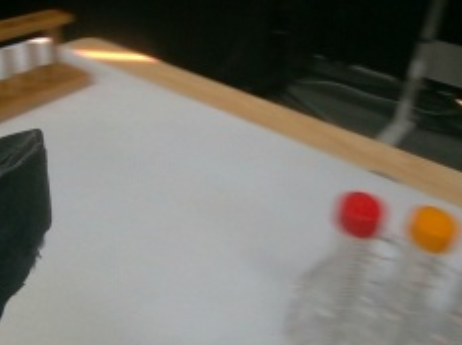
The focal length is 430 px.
To pick up the red cap at (357, 215), how wide is it across?
1.9cm

